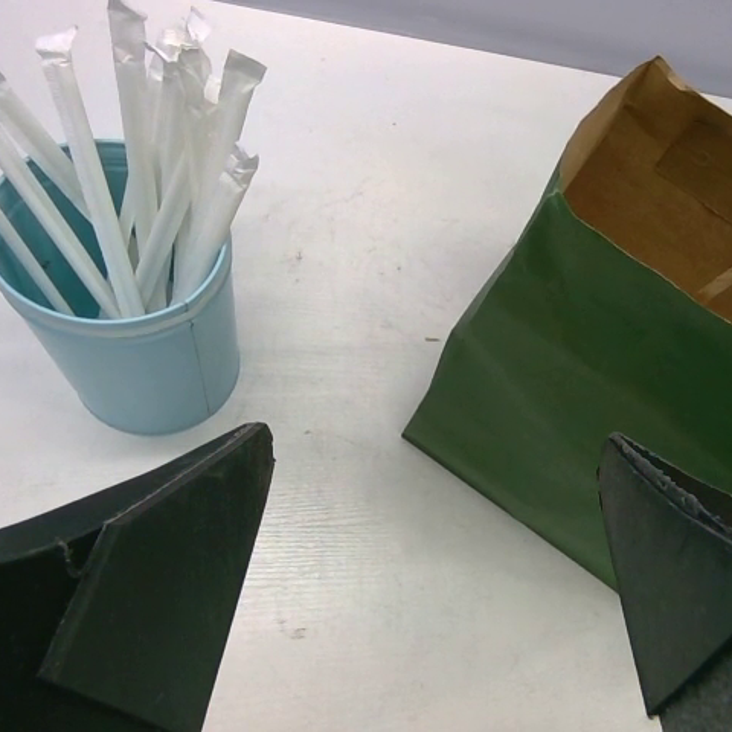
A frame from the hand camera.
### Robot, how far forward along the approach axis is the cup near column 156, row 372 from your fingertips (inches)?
Approx. 4.5 in

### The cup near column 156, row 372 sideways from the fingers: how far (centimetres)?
Left 15.2 cm

